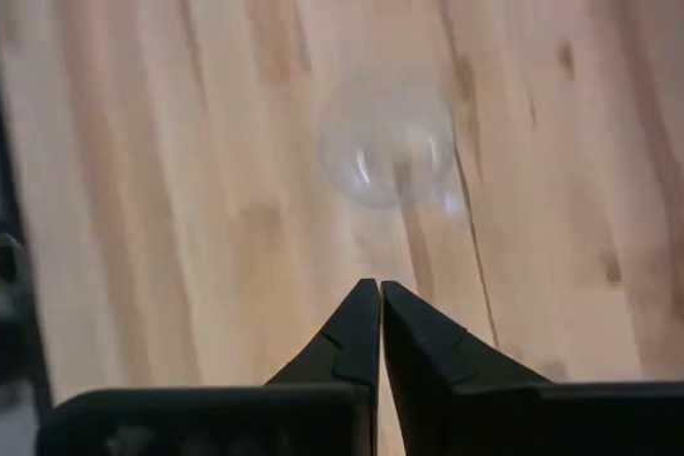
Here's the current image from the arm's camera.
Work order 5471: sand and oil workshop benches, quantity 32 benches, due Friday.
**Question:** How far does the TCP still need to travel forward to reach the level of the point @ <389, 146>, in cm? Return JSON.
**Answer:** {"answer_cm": 19.5}

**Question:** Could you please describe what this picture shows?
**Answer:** A clear, rounded object rests on a pale wooden surface with visible grain, while the black fingers of a gripper reach in from the bottom of the view.

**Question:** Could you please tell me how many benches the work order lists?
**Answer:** The work order lists 32 benches.

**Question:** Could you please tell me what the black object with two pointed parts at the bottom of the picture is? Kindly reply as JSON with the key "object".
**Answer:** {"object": "gripper"}

